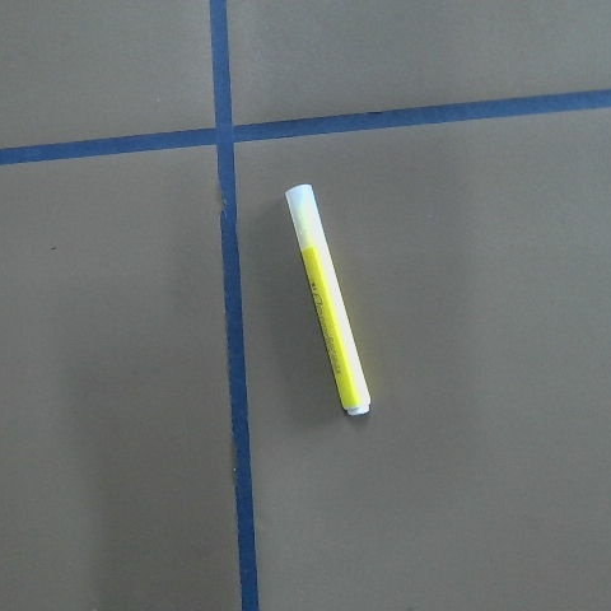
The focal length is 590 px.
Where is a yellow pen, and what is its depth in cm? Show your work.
Location: (329, 303)
Endpoints: (298, 185), (359, 414)
Size in the image = √((359 − 298)² + (414 − 185)²) = 237 px
True size ≈ 13.3 cm
Depth = focal length × true size / size in the image = 590 × 13.3 / 237 = 33.1 cm
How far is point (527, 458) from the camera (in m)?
0.327
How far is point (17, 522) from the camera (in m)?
0.358
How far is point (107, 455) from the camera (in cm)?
35.3
